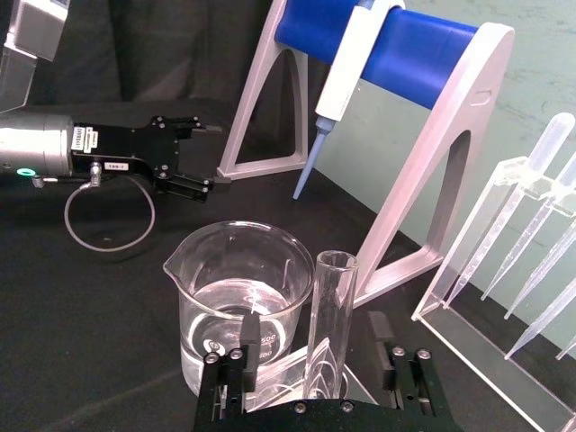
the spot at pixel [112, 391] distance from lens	27.4 centimeters.
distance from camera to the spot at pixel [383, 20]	33.0 centimeters.
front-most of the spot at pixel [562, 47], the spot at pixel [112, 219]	The spot at pixel [112, 219].
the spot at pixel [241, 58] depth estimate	81.8 centimeters.
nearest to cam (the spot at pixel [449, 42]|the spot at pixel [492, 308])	The spot at pixel [449, 42].
